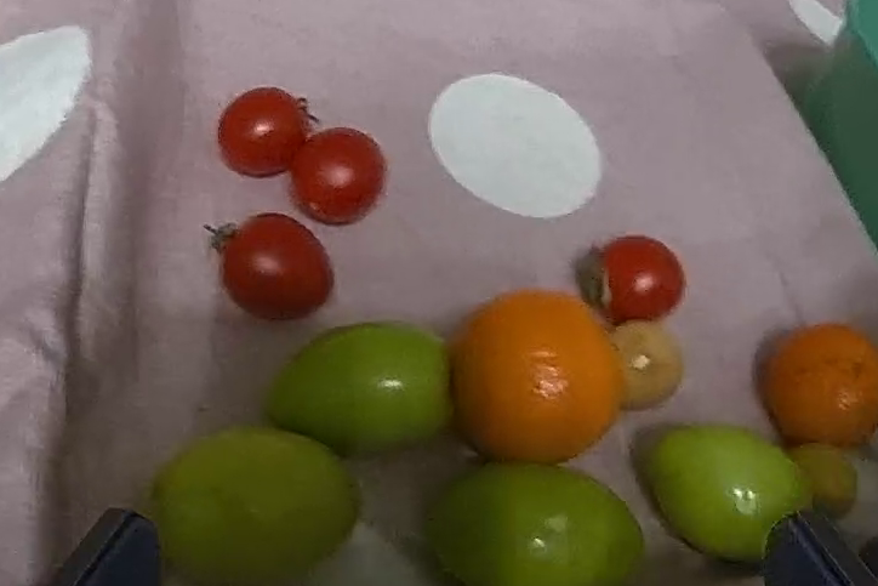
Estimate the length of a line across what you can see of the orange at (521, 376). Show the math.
True size ≈ 4.3 cm
Edge pixels: (451, 376), (622, 376)
Size in pixels = 622 - 451 = 171 px
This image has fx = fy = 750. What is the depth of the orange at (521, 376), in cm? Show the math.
Distance = focal length × true size / size in pixels = 750 × 4.3 / 171 = 18.9 cm
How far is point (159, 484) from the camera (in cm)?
14.2
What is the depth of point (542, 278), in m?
0.24
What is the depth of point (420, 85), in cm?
27.5
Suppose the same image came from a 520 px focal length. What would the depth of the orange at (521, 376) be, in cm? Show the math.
Distance = focal length × true size / size in pixels = 520 × 4.3 / 171 = 13.1 cm
